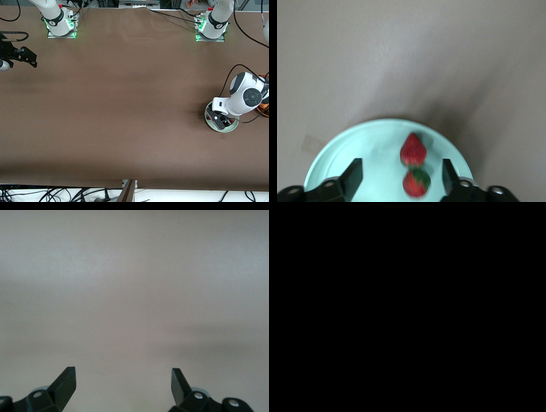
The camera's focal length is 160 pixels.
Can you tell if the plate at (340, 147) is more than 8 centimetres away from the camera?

Yes.

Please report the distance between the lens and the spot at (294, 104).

19.8 centimetres.

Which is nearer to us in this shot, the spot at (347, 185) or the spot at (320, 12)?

The spot at (347, 185).

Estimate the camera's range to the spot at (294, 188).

10.0 centimetres.

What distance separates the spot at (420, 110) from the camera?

20.0 centimetres.

